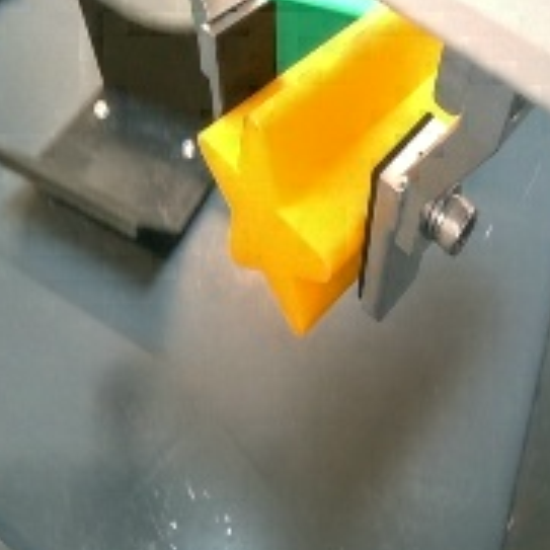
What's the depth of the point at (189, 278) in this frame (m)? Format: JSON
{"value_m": 0.279}
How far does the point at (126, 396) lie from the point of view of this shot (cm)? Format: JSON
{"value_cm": 24.5}
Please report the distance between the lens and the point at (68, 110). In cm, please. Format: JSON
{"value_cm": 36.3}
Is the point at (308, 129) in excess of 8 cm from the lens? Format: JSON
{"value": true}
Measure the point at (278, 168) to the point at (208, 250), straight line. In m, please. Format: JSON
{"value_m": 0.161}
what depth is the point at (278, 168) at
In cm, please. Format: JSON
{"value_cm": 13.2}
